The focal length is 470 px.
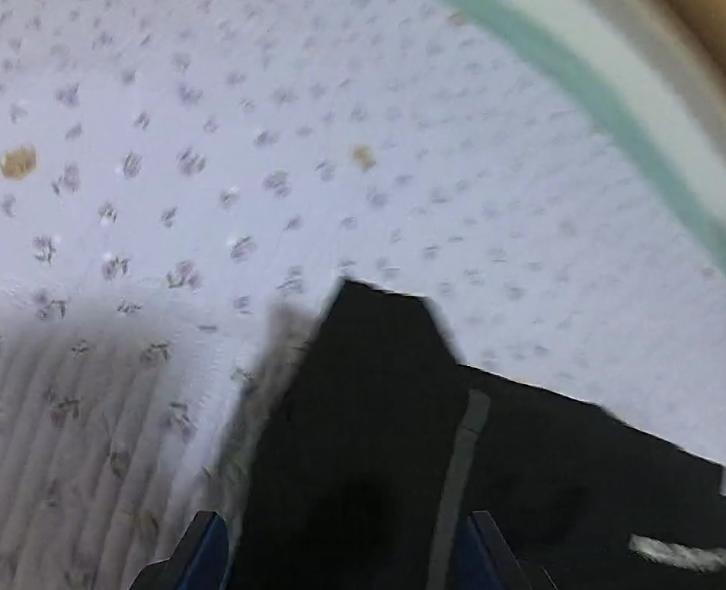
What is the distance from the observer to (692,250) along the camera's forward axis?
0.61 m

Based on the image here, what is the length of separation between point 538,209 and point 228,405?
12.60 inches

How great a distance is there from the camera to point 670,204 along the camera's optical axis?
0.62m

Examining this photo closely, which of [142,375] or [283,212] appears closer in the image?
[142,375]

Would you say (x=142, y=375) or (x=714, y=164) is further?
(x=714, y=164)

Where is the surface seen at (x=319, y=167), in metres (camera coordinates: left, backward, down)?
(0.025, -0.279, -0.078)

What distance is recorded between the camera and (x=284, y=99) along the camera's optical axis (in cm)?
28.8

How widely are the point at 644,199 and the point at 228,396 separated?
2.010 feet

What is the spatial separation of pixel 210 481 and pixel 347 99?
0.27m

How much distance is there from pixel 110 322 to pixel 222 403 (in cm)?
6.0

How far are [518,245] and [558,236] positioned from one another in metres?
0.07

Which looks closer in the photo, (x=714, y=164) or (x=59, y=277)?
(x=59, y=277)

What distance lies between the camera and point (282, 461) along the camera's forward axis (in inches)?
7.62

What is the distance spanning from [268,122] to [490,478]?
0.804 ft

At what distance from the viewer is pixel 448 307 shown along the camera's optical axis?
0.29 metres

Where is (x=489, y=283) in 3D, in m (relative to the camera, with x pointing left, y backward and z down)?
(-0.087, -0.321, -0.010)

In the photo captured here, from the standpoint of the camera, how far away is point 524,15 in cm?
55.0

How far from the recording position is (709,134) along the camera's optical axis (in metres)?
0.60

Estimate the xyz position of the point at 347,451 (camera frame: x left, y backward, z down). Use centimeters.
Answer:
(0.7, -21.0, 7.2)

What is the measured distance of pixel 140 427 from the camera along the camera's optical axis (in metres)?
0.17

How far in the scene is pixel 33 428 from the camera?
0.473ft

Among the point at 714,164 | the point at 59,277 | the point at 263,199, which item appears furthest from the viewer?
the point at 714,164

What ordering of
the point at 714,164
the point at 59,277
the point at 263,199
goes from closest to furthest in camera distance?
the point at 59,277 → the point at 263,199 → the point at 714,164
